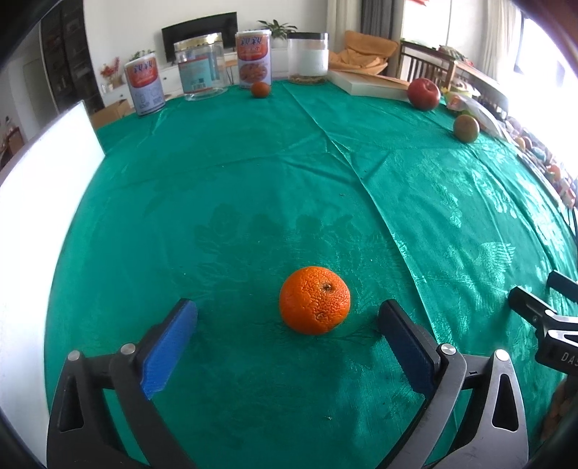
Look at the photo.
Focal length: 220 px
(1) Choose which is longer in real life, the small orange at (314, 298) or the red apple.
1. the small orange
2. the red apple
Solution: 2
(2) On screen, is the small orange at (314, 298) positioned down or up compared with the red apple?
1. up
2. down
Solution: 2
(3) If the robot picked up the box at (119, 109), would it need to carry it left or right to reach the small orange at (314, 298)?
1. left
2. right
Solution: 2
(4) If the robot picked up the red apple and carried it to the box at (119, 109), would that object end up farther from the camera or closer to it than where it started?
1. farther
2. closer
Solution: 1
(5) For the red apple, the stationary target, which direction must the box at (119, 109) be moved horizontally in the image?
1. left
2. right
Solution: 2
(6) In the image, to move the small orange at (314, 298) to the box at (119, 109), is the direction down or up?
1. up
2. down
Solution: 1
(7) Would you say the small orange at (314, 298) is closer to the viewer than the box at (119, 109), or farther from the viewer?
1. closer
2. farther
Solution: 1
